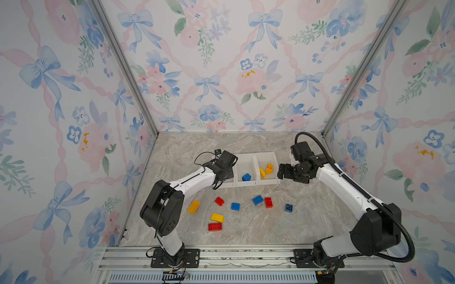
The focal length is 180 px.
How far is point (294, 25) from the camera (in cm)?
78.8
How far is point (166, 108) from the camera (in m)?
1.112
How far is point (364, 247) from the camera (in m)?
0.449
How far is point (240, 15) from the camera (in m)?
0.761
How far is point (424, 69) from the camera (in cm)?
62.7
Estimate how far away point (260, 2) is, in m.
0.725
